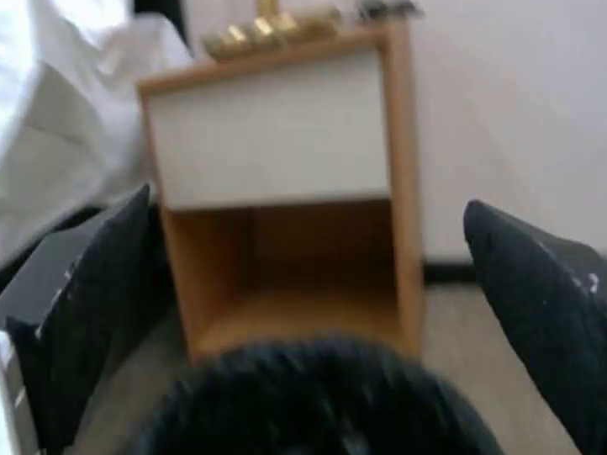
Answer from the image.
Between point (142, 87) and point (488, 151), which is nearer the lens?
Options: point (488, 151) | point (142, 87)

point (142, 87)

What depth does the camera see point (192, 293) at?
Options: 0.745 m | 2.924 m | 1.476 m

0.745 m

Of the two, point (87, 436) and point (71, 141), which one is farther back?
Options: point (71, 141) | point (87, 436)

point (87, 436)

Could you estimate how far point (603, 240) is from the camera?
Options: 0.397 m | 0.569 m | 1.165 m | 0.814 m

0.814 m

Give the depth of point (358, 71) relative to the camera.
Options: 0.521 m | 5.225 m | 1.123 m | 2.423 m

0.521 m

